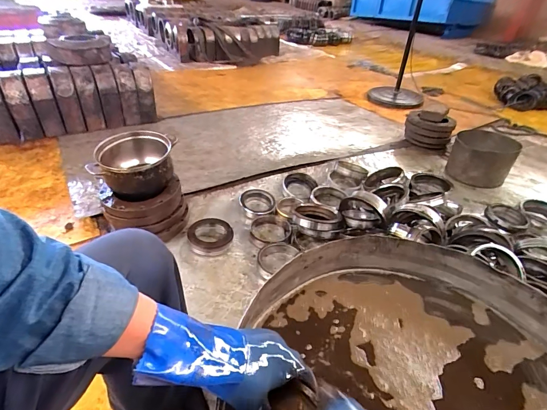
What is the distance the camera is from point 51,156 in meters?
1.321

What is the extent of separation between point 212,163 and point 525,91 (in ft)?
6.854

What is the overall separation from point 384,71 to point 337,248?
2.124 metres

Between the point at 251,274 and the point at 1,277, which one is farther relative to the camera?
the point at 251,274

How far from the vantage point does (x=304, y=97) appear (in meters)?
1.908

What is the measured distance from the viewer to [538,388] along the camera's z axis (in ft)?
1.580

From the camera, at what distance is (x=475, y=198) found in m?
1.255

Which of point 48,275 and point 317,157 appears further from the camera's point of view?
point 317,157

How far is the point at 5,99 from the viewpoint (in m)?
1.329

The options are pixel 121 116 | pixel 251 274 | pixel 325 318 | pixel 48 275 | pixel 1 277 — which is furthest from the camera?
pixel 121 116

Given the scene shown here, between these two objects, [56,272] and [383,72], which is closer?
[56,272]

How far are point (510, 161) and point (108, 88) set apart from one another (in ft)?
5.500

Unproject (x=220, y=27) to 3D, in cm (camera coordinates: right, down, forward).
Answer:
(-37.9, -125.8, 234.2)

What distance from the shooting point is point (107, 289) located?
31.0cm

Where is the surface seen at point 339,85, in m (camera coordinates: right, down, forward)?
(0.437, -0.793, 2.188)

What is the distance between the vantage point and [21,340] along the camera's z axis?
0.924ft

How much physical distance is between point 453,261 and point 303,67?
1962mm

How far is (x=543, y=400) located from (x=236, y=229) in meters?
0.841

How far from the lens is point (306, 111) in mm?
1743

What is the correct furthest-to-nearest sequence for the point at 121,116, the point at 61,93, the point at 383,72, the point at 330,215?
the point at 383,72, the point at 121,116, the point at 61,93, the point at 330,215

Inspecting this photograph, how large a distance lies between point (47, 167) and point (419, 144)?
1582 mm

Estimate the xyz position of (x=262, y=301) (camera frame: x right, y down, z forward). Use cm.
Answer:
(-1.7, 15.8, 54.0)

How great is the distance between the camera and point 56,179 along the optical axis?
4.011 feet
